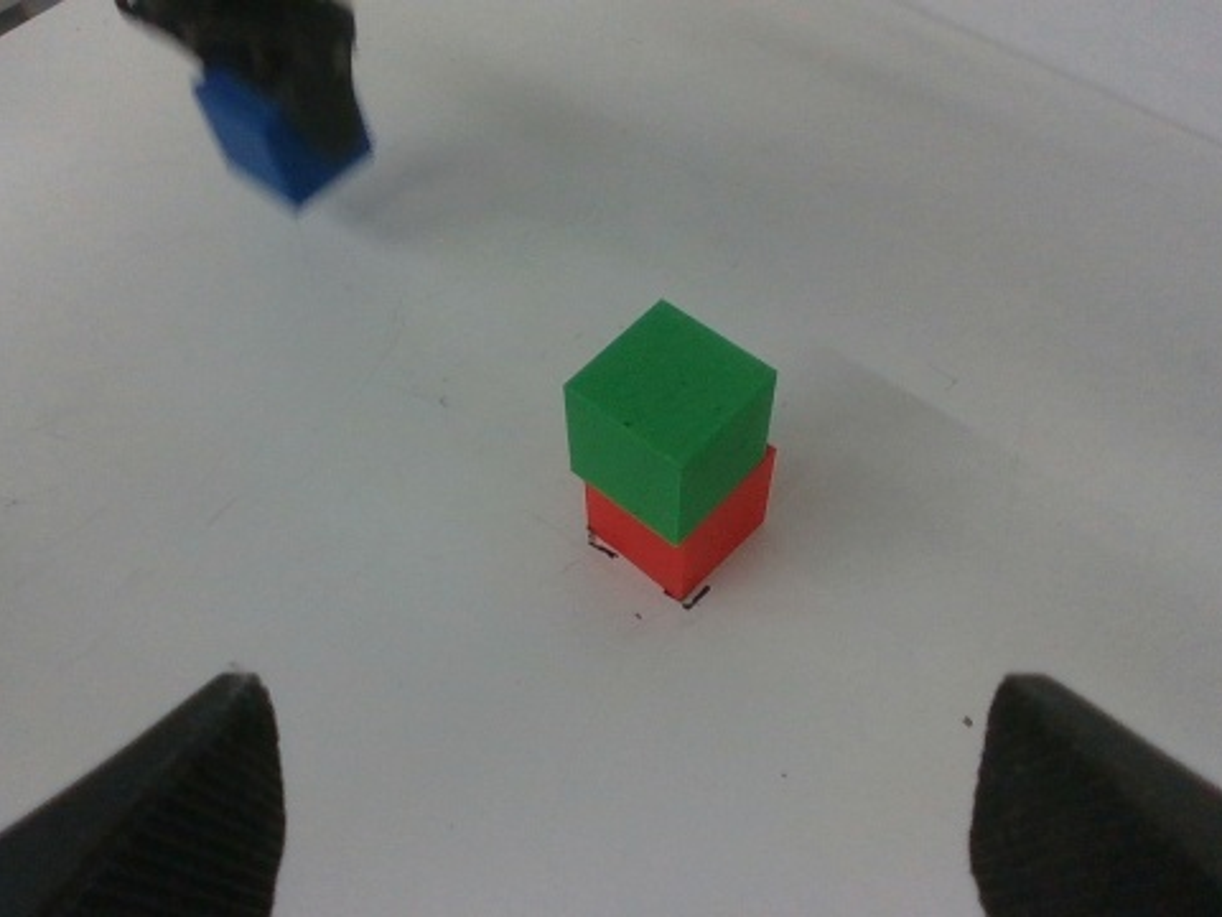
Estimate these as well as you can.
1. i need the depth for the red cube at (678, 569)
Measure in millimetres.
I'd estimate 424 millimetres.
